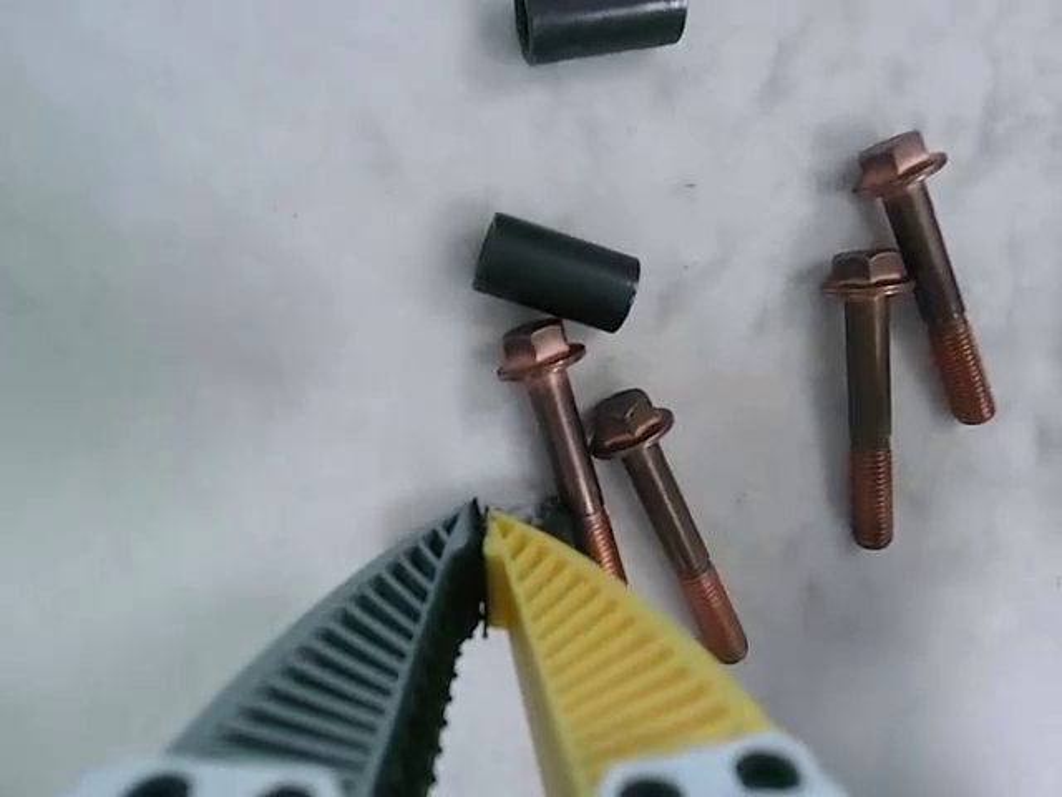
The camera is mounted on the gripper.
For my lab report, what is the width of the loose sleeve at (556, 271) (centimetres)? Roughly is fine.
2
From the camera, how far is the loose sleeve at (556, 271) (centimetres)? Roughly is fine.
17
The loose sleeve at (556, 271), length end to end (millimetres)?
36
